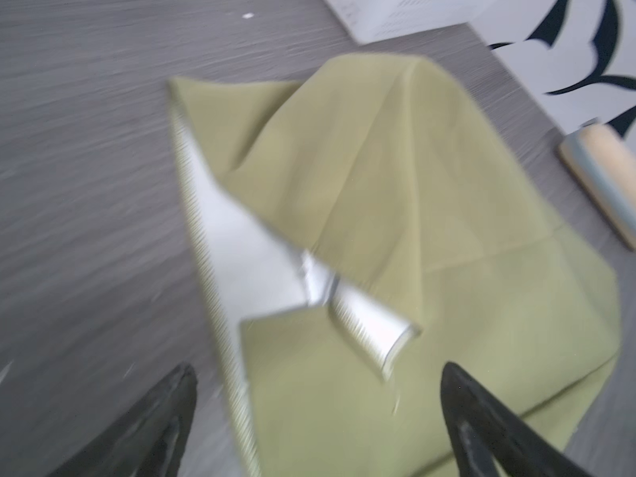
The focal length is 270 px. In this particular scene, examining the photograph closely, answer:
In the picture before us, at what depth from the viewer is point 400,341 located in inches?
7.84

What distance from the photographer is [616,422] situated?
0.26m

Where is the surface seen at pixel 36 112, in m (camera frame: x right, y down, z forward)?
(-0.205, -0.085, 0.188)

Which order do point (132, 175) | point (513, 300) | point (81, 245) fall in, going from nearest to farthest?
point (81, 245), point (132, 175), point (513, 300)

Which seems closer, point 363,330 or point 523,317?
point 363,330

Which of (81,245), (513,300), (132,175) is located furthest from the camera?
(513,300)

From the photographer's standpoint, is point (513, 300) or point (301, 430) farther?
point (513, 300)

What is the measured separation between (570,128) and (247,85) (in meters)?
0.55

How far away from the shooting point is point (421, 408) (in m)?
0.21

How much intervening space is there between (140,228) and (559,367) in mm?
338

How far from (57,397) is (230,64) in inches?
10.74

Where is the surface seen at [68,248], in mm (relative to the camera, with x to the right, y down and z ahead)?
(-159, 6, 168)

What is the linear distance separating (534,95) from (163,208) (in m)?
0.63

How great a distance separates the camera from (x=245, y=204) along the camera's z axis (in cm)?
21.1

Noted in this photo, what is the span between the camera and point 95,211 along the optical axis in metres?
0.18

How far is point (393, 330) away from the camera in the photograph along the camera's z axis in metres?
0.20

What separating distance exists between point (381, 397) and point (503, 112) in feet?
1.35

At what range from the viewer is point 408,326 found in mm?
198

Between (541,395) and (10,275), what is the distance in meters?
0.37

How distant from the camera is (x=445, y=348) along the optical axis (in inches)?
8.35

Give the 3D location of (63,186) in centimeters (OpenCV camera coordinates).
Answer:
(-17.4, -3.3, 17.8)

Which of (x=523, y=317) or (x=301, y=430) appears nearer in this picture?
(x=301, y=430)

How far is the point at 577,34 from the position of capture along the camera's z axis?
1.359 ft
